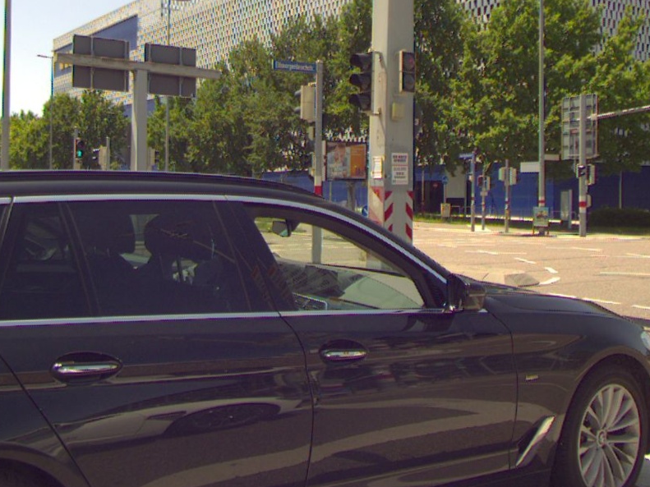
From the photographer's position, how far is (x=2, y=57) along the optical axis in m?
21.7

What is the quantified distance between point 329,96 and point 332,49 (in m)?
3.90

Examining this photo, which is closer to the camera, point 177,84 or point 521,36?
point 177,84

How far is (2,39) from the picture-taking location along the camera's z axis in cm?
2167

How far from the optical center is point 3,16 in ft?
70.9

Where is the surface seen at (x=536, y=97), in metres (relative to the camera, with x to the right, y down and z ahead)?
(13.91, -9.55, 56.83)

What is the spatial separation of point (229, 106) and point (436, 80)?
23991 millimetres

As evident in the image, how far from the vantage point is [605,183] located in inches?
2985

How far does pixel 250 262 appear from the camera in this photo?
14.4ft

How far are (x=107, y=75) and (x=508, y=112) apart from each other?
3144cm

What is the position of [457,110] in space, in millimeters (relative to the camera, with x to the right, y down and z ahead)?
(8950, -8930, 57815)

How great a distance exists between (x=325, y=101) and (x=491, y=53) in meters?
17.8

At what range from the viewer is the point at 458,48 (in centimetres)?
6326

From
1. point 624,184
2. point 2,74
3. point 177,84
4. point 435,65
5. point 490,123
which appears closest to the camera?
point 2,74

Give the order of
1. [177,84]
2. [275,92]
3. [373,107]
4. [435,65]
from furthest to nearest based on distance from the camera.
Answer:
[275,92], [435,65], [177,84], [373,107]

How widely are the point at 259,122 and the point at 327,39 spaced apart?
9.63 meters

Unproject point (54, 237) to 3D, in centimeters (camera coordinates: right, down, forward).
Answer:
(-86, -1, 248)

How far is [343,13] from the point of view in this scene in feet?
216

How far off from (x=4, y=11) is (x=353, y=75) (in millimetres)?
14544

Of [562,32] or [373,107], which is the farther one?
[562,32]

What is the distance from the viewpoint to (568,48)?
5570 cm

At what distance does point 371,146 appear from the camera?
38.1 feet

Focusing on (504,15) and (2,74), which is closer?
(2,74)
